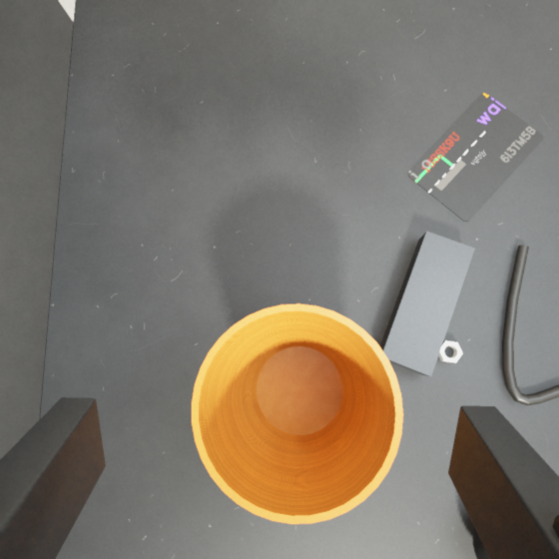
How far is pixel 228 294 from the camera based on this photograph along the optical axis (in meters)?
0.291

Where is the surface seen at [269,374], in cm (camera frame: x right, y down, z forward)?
(-0.7, 6.3, 27.5)

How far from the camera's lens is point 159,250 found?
30.0cm

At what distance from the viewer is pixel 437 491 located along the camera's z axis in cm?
26.0

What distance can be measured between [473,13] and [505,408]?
0.949ft

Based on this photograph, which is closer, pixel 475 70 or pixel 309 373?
pixel 309 373

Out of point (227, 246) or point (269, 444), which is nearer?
point (269, 444)

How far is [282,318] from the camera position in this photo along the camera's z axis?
196 mm

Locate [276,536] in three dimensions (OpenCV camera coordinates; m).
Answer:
(-0.002, 0.161, 0.261)

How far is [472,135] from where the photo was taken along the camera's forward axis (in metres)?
0.300

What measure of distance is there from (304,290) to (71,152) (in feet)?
0.678

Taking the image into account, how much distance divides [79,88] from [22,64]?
91 mm

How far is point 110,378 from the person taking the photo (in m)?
0.286

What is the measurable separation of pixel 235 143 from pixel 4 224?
0.202 m

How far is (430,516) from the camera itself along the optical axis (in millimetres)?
258

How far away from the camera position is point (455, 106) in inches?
12.02
